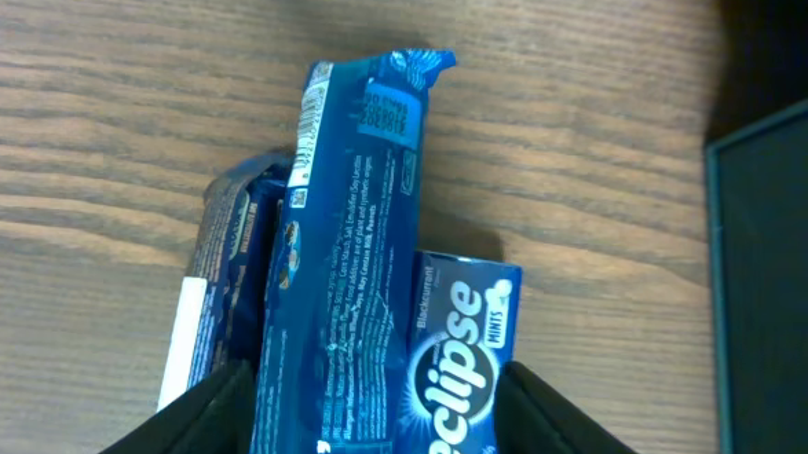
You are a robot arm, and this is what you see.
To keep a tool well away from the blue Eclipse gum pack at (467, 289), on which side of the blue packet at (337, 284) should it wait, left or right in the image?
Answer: left
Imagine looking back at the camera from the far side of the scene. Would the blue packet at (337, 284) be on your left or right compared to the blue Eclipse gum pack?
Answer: right
